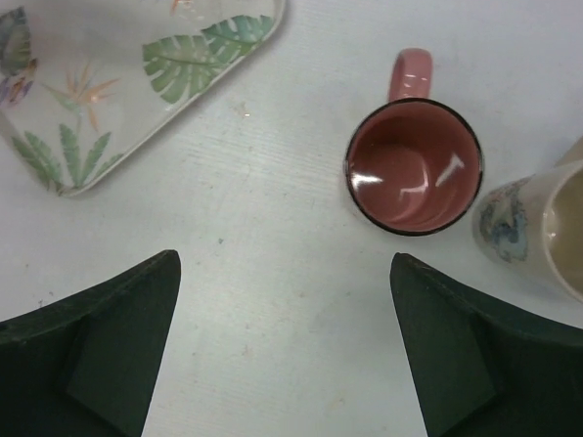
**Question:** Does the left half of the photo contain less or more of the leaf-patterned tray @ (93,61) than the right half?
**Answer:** more

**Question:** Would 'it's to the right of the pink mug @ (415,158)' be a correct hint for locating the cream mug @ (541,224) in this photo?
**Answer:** yes

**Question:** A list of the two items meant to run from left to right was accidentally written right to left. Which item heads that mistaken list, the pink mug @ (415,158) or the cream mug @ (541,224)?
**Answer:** the cream mug

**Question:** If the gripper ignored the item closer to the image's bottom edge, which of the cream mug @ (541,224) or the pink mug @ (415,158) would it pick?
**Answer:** the pink mug

